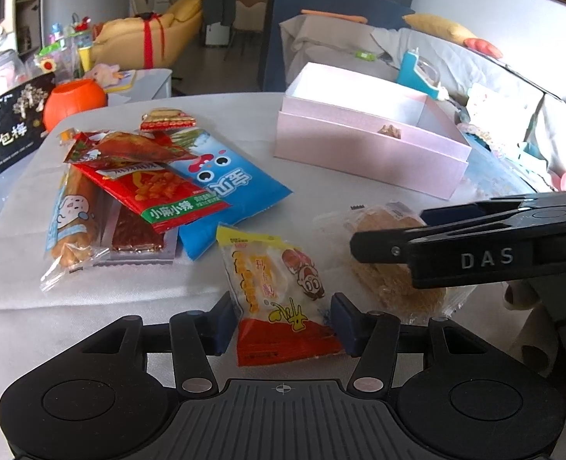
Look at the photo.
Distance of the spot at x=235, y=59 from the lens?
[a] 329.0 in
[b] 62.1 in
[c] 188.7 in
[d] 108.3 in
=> [d] 108.3 in
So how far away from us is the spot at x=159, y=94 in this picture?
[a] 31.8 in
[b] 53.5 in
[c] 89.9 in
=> [a] 31.8 in
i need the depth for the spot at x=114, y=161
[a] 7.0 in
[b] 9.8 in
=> [a] 7.0 in
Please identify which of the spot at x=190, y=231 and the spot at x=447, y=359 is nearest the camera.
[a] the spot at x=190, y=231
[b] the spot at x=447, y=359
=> [b] the spot at x=447, y=359
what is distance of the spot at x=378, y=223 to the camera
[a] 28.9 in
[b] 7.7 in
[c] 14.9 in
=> [b] 7.7 in
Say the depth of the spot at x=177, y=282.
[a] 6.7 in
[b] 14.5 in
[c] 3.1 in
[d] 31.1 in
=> [a] 6.7 in
